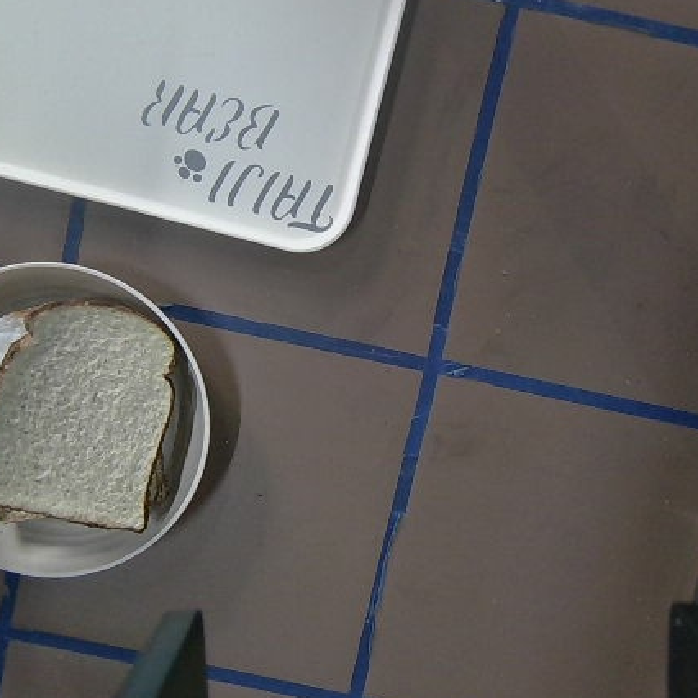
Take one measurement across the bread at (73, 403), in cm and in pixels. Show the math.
Real size ≈ 13.4 cm
Edges: (62, 518), (84, 303)
Size in pixels = √((84 − 62)² + (518 − 303)²) = 216 px
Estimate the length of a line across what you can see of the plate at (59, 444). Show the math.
Real size ≈ 20.2 cm
Edges: (0, 267), (101, 569)
Size in pixels = √((101 − 0)² + (569 − 267)²) = 318 px
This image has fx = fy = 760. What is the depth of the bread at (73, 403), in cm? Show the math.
Distance = focal length × real size / size in pixels = 760 × 13.4 / 216 = 47.1 cm
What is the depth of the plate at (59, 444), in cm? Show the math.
Distance = focal length × real size / size in pixels = 760 × 20.2 / 318 = 48.3 cm
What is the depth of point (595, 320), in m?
0.497
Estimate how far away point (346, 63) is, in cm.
47.9
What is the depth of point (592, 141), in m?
0.486
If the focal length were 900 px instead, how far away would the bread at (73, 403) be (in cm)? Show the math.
Distance = focal length × real size / size in pixels = 900 × 13.4 / 216 = 55.8 cm
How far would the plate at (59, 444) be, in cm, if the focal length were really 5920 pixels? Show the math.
Distance = focal length × real size / size in pixels = 5920 × 20.2 / 318 = 376.1 cm
